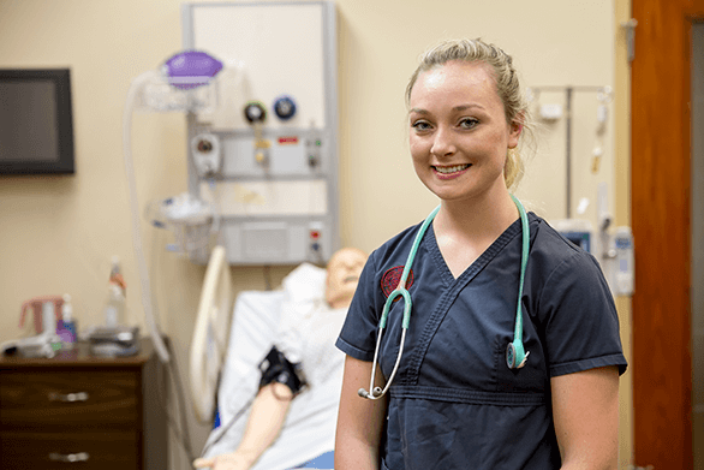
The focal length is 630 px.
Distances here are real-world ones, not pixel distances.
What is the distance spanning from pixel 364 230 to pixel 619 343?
79.5 inches

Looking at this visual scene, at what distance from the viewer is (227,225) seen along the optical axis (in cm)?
269

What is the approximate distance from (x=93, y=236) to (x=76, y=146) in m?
0.40

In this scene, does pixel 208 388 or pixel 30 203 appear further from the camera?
pixel 30 203

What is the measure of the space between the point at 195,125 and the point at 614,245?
1.81 m

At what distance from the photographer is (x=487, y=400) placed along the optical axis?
82 centimetres

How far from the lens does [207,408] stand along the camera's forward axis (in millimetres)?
2264

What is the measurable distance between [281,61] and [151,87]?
53 cm

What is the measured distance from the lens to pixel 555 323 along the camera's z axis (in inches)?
32.1

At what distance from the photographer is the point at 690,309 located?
2663mm

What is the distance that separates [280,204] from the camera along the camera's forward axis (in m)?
2.68

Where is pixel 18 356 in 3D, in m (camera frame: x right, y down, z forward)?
(-1.31, 0.48, 2.49)

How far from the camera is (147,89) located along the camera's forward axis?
98.1 inches

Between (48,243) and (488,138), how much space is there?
2.52m

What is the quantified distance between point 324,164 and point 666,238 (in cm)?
146

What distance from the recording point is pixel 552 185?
107 inches

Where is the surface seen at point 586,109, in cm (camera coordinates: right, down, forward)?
(99, -53, 268)

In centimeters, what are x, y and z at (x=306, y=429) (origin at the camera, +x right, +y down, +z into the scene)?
(-14, 62, 200)

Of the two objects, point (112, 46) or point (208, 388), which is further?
point (112, 46)

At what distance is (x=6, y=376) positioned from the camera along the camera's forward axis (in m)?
2.41
